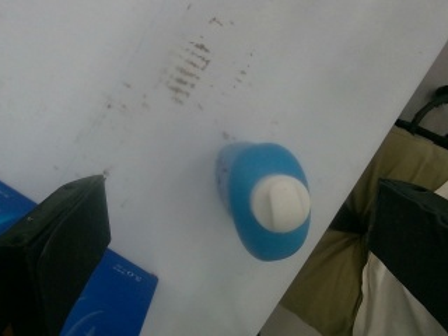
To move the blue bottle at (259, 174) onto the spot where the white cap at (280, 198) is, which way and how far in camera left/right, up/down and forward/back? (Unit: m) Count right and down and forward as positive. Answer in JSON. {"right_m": 0.008, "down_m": 0.012, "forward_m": -0.020}
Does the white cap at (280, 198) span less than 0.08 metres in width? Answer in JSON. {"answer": true}
